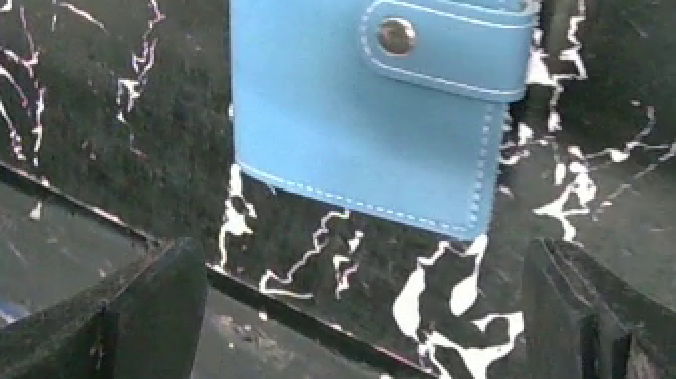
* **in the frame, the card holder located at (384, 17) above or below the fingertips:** above
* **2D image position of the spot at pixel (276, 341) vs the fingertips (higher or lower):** lower
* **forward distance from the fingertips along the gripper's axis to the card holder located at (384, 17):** 2 in
